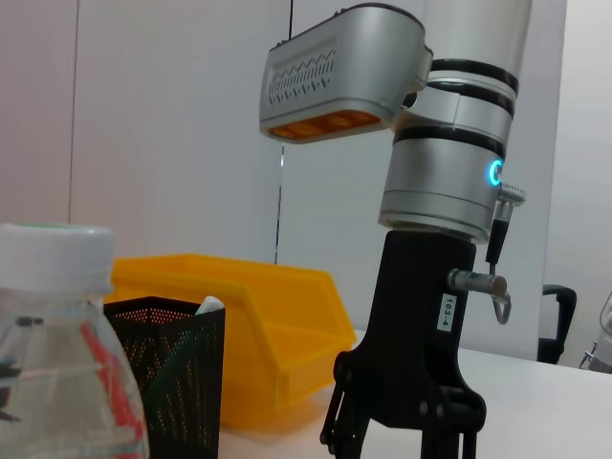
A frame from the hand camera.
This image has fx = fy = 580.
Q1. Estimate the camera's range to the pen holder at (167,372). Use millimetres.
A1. 362 millimetres

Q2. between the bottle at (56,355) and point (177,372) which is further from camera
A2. Point (177,372)

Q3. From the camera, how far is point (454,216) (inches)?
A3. 11.6 inches

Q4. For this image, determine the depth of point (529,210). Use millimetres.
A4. 792 millimetres

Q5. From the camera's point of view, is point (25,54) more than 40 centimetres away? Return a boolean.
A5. True

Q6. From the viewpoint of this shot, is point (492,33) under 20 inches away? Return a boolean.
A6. True

